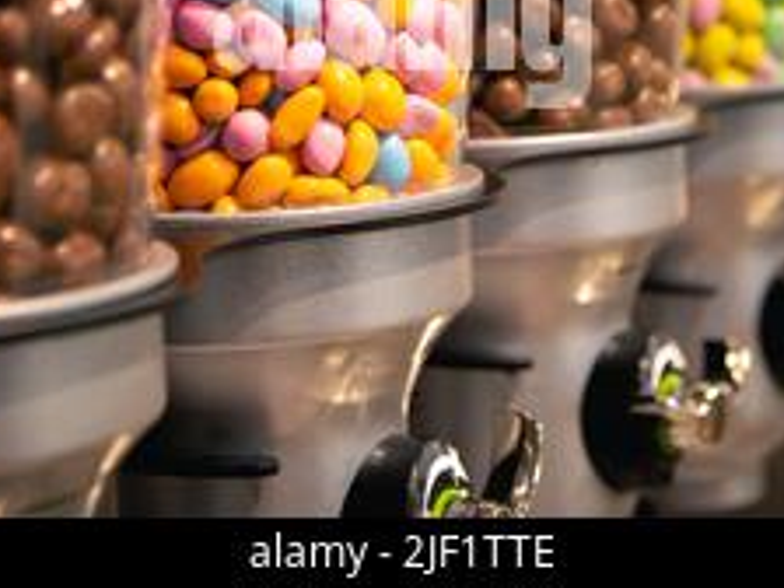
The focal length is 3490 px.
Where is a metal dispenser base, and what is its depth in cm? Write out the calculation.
Position in the image: (743, 267)
Edge pixels: (701, 509), (771, 92)
Size in the image = √((771 - 701)² + (509 - 92)²) = 423 px
Actual size ≈ 15.0 cm
Depth = focal length × actual size / size in the image = 3490 × 15.0 / 423 = 123.8 cm
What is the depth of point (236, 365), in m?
0.968
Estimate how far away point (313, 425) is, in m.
0.983
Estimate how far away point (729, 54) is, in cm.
124.9
